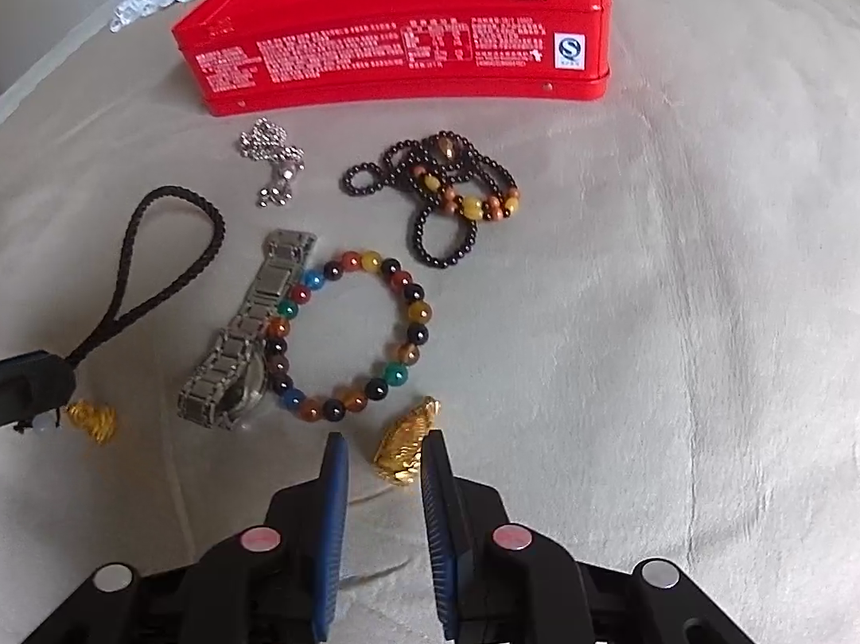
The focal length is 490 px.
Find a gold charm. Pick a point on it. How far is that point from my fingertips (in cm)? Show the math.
Where the fingertips would meet: pixel (387, 456), depth ≈ 12.9 cm
Gold charm: pixel (403, 440), depth ≈ 14.7 cm
Ahead = object depth − fingertip depth = 14.7 − 12.9 = 1.8 cm
Right of the fingertips ≈ 0.5 cm
Down from the fingertips ≈ 0.0 cm
Distance = √(ahead² + right² + down²) = √(1.8² + 0.5² + 0.0²) = 1.9 cm
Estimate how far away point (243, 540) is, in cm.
7.8
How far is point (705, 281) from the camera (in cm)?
15.8
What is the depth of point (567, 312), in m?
0.165
